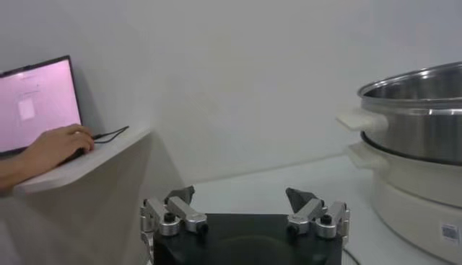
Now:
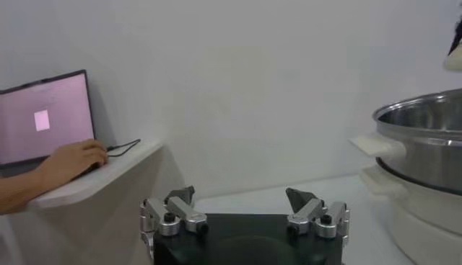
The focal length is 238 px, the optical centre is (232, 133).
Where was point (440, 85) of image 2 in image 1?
[426, 64]
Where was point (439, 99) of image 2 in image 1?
[424, 75]
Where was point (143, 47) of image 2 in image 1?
[128, 30]
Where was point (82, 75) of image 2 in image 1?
[66, 61]
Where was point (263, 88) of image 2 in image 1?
[252, 71]
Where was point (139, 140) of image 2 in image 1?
[128, 126]
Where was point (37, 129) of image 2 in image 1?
[22, 118]
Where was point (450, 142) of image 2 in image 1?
[431, 111]
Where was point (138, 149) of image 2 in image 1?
[126, 135]
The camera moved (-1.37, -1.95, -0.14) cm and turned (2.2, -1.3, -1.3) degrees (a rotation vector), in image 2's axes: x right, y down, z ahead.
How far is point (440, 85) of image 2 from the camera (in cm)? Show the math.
Same point in image 1: (426, 64)
Lens distortion: small
Corrected for the turn = (426, 64) rotated by (-2.2, 1.3, 1.3) degrees = (435, 77)
Parallax in y = 77 - 85 = -8 px, too small to triangulate
Depth ≈ 58.8 cm
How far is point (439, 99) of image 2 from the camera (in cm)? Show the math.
Same point in image 1: (424, 75)
Lens distortion: small
Corrected for the turn = (424, 75) rotated by (-2.2, 1.3, 1.3) degrees = (433, 88)
Parallax in y = 88 - 99 = -11 px
Pixels from centre = 88 - 133 = -45 px
Depth = (focal length · move down - pixels from centre · move ahead) / parallax = (238 · (-1.95) - (-45) · (-0.14)) / (-11) = (-464.1 - 6.3) / (-11) = -470.4 / (-11) = 42.8 cm
